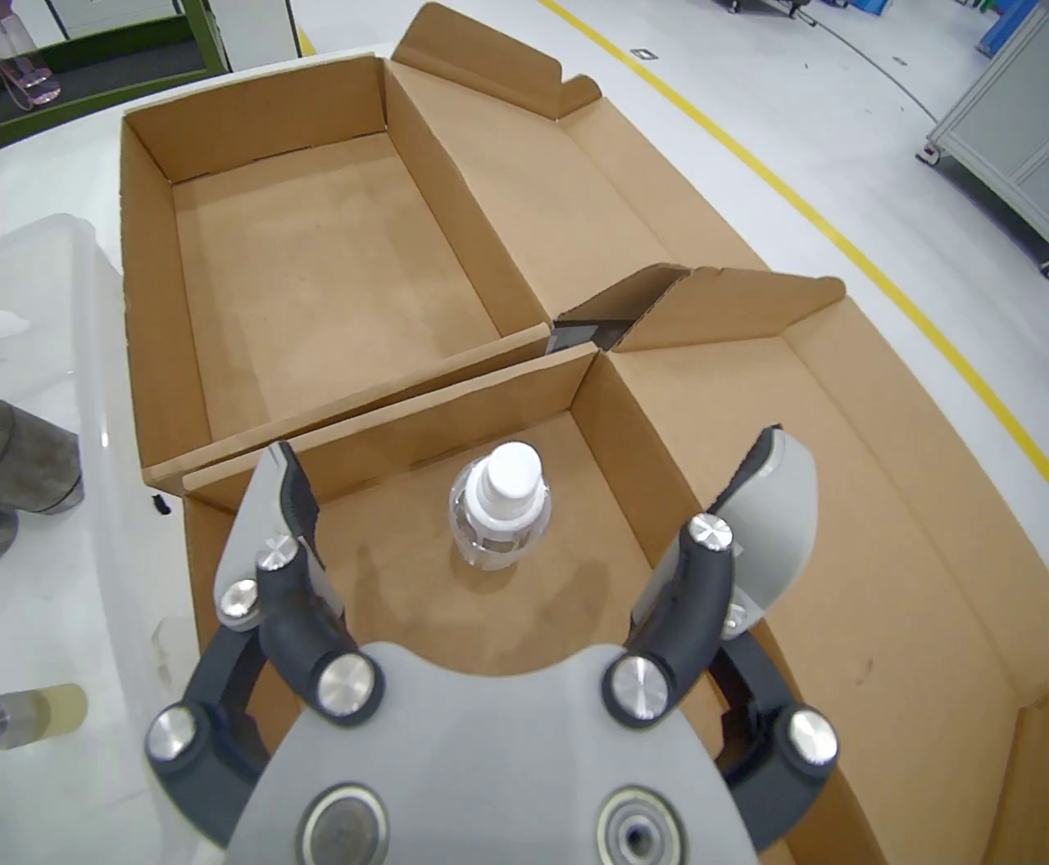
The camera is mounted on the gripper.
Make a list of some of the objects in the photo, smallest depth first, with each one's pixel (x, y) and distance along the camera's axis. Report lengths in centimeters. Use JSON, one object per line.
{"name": "clear bottle", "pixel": [500, 504], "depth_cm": 11.3}
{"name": "cardboard box", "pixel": [917, 618], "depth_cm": 20.5}
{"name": "cardboard box", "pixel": [305, 248], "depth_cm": 31.1}

